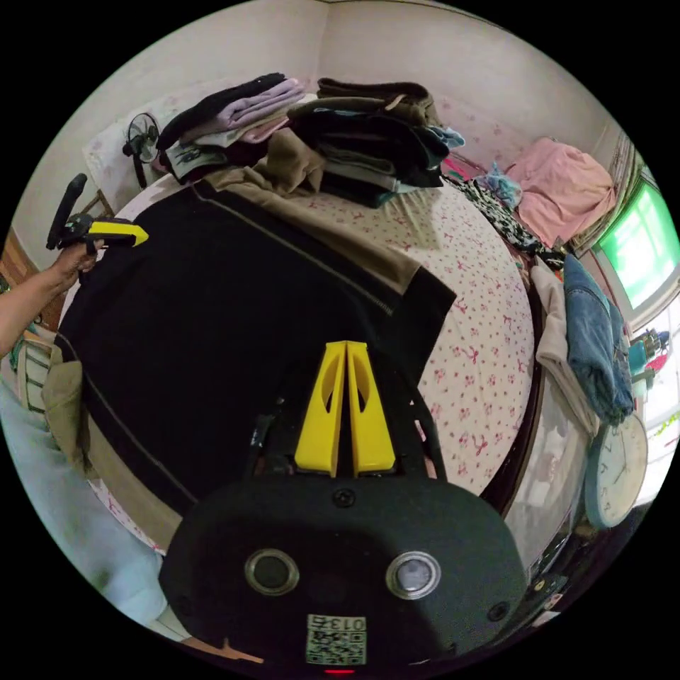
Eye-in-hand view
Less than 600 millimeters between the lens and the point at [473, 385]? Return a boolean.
true
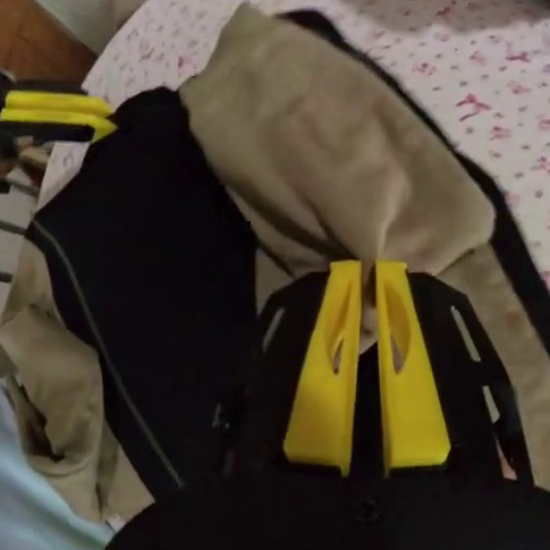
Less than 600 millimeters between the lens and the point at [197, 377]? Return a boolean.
true
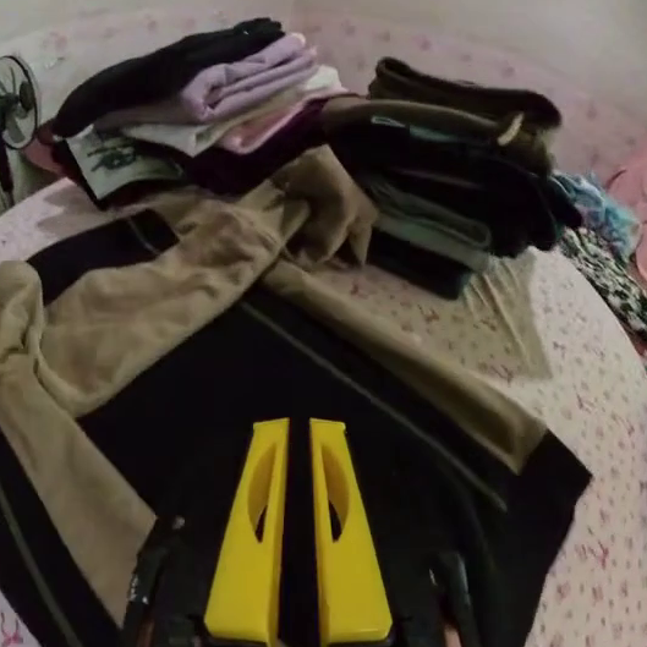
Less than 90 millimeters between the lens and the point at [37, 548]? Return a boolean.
false
